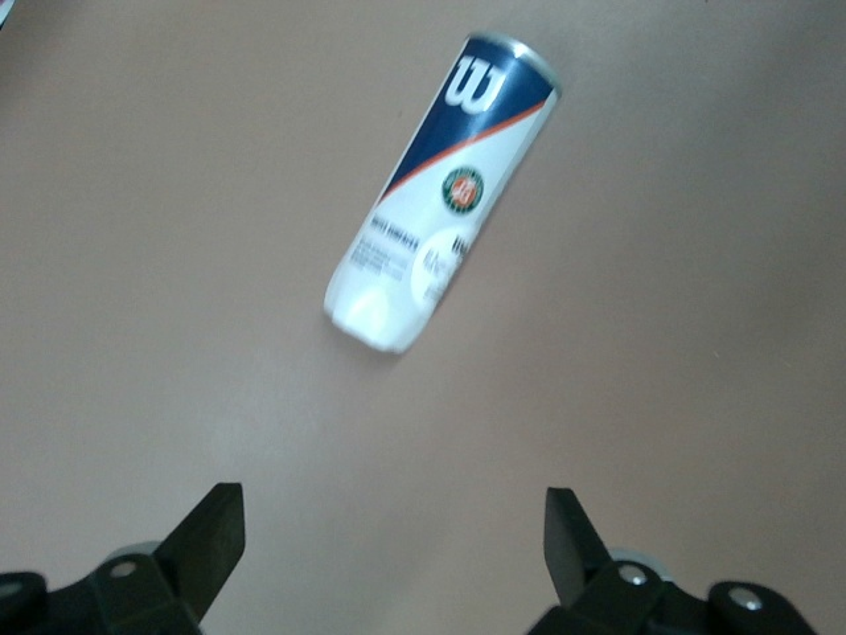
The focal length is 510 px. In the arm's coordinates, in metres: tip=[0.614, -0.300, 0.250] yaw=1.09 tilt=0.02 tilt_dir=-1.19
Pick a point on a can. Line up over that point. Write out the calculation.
Can: pixel (500, 91)
Going straight down, the gripper lands at: (418, 368)
Gap right in the picture ≈ 0.058 m
Gap up in the picture ≈ 0.188 m
Picture right, in the arm's axes = (cos(yaw), sin(yaw)) = (cos(1.09), sin(1.09)) = (0.462, 0.887)
Picture up, in the arm's axes = (-sin(yaw), cos(yaw)) = (-0.887, 0.462)
Move = gap right × picture right + gap up × picture up = 0.058 × (0.462, 0.887) + 0.188 × (-0.887, 0.462) = (-0.140, 0.138) m
Target = tip + move = (0.614, -0.300) + (-0.140, 0.138) = (0.474, -0.162) m
Length of the move = √((-0.140)² + 0.138²) = 0.197 m
Lined up before moving (within 0.02 m)? 0.197 ≥ 0.02, so no
